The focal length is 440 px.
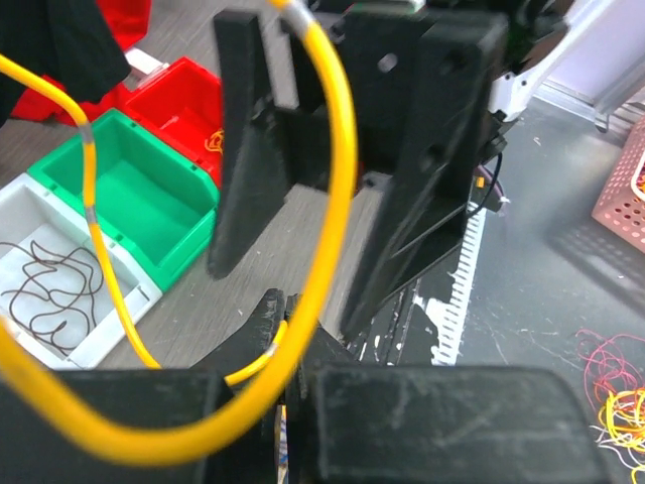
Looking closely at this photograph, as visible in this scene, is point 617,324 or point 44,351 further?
point 617,324

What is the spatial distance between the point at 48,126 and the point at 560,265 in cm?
71.5

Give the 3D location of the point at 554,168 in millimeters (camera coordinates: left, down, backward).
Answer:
(-366, -116, -718)

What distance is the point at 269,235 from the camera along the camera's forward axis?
543 mm

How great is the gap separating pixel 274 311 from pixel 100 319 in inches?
15.77

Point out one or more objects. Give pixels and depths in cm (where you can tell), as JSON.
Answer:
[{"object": "red bin", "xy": [175, 101], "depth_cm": 56.3}, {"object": "green bin", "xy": [175, 253], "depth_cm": 45.4}, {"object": "white bin", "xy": [114, 325]}]

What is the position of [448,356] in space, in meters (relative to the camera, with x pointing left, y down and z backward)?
(-0.149, 0.136, -0.527)

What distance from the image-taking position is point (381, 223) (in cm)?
17.0

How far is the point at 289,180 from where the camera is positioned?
24.3cm

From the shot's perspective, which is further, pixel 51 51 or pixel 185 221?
pixel 185 221

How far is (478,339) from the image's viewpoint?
0.547 meters

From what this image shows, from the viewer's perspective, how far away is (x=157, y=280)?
0.438 metres

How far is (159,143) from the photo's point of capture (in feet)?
1.545

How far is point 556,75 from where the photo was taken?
2.616ft

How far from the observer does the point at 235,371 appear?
3.03 inches

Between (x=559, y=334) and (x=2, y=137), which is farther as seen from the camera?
(x=559, y=334)

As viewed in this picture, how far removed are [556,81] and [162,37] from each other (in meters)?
0.680
